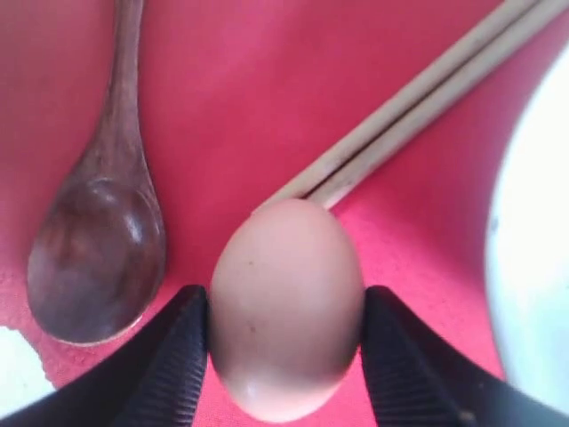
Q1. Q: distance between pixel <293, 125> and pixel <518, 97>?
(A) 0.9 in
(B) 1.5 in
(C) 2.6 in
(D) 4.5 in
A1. (C)

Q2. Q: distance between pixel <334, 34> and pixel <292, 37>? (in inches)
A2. 0.5 in

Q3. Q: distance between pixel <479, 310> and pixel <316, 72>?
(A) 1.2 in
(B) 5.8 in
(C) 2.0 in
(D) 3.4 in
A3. (D)

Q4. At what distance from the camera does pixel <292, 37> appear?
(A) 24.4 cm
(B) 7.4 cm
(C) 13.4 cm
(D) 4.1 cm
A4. (C)

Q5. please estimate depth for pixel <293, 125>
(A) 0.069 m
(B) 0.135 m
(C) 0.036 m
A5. (B)

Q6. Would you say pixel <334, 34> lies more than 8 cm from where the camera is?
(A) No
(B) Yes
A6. (B)

